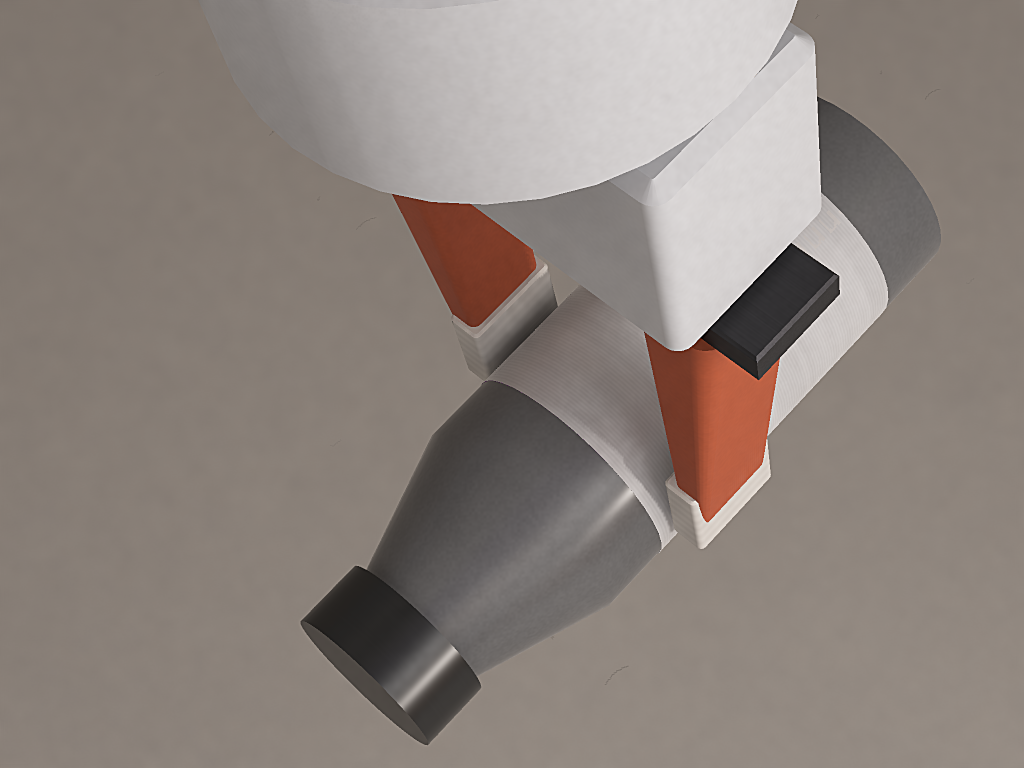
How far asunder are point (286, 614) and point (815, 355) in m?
0.483

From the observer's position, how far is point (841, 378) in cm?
93.7

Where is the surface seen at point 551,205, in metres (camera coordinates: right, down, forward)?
(0.005, -0.023, 0.281)

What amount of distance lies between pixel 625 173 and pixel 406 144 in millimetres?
28

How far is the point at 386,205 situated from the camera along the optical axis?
3.387 ft

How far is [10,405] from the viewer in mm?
926

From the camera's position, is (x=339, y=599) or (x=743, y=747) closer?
(x=339, y=599)

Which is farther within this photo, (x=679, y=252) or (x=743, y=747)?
(x=743, y=747)

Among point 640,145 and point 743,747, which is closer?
point 640,145

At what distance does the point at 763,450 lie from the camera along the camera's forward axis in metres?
0.364

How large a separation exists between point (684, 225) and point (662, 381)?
5.8cm

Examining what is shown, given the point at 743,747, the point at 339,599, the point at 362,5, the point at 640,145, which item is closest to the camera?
the point at 362,5

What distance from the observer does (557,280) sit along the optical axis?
0.989m

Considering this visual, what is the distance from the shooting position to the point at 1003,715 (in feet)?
2.612

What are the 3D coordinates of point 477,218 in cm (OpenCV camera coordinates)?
(-0.6, -2.7, 35.6)

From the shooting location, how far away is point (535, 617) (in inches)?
14.45

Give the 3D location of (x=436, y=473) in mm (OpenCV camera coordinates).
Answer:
(-13, 15, 370)

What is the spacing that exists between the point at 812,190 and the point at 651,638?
549mm

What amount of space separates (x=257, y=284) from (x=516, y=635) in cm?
63.6

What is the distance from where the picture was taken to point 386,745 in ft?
2.581

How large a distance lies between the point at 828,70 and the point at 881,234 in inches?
29.68

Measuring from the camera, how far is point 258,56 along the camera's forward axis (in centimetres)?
24.6

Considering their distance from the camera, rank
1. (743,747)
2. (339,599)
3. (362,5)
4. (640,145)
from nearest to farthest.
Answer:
(362,5) → (640,145) → (339,599) → (743,747)
